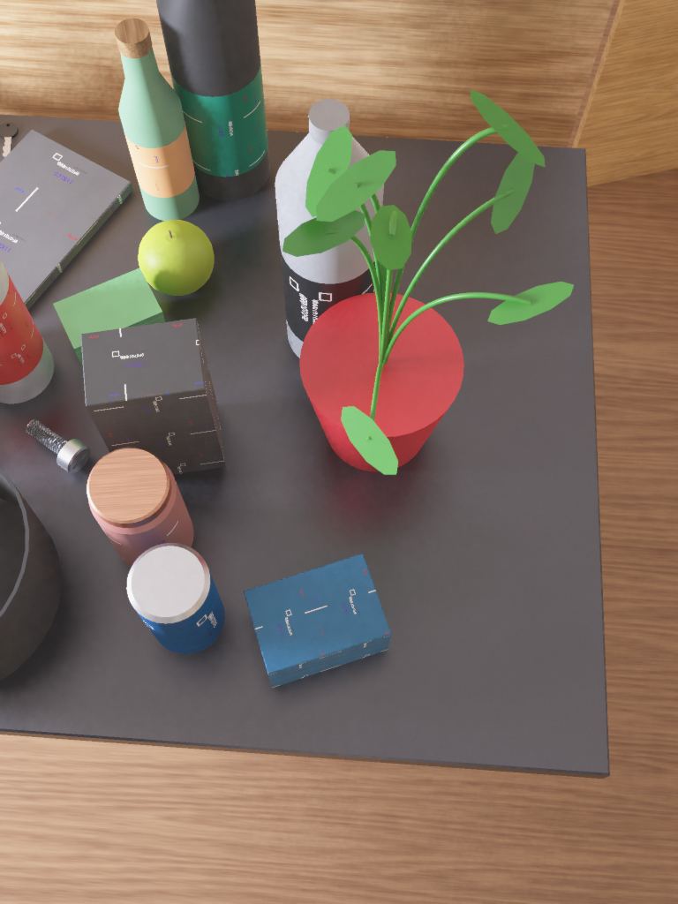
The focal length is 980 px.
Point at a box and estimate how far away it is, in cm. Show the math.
Position in the image: (318, 620)
Edges: (257, 639), (379, 601)
Size in the image = √((379 - 257)² + (639 - 601)²) = 128 px
Actual size ≈ 10.6 cm
Distance = focal length × actual size / size in the image = 980 × 10.6 / 128 = 81.2 cm
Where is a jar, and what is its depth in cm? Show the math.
Position in the image: (138, 502)
Edges: (115, 450), (153, 546)
Size in the image = √((153 - 115)² + (546 - 450)²) = 103 px
Actual size ≈ 8.8 cm
Distance = focal length × actual size / size in the image = 980 × 8.8 / 103 = 83.7 cm
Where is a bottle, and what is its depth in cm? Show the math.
Position in the image: (154, 128)
Edges: (122, 125), (182, 113)
Size in the image = √((182 - 122)² + (125 - 113)²) = 61 px
Actual size ≈ 5.8 cm
Distance = focal length × actual size / size in the image = 980 × 5.8 / 61 = 93.2 cm
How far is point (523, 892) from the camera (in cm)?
142.2
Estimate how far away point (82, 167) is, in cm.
107.1
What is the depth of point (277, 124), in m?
1.27
